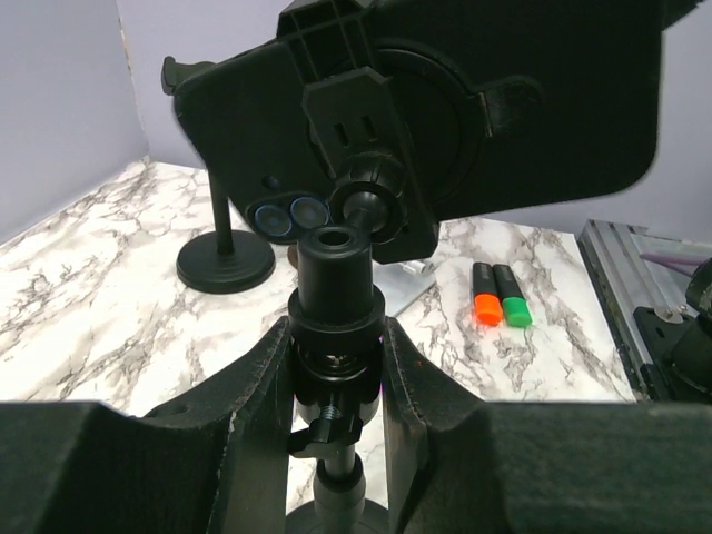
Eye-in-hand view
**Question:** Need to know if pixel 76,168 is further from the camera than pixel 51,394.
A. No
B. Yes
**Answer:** B.

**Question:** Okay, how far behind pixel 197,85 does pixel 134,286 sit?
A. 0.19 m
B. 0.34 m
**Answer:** B.

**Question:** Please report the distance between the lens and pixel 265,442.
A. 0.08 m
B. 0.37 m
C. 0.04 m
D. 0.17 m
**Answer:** A.

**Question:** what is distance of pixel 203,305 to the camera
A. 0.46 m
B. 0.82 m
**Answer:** A.

